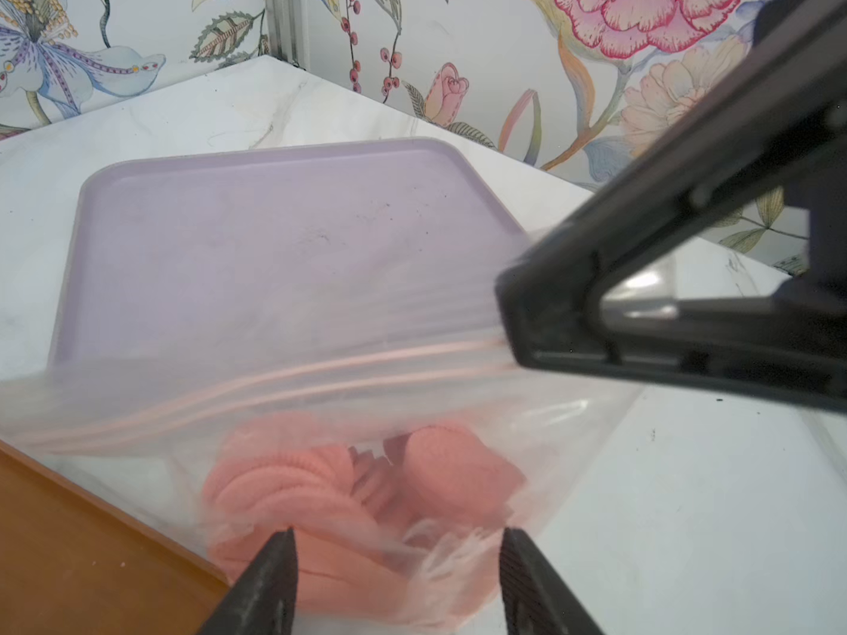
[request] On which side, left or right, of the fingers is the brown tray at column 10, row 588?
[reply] left
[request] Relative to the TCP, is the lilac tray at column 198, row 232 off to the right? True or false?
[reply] false
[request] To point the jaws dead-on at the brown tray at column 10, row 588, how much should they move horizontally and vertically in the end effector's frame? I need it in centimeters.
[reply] left 14.7, down 6.3
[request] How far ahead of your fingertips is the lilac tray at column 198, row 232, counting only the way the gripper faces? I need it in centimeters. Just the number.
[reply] 22.0
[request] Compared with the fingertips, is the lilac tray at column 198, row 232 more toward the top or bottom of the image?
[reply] top
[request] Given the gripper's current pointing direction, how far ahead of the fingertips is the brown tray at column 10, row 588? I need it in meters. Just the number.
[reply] 0.031
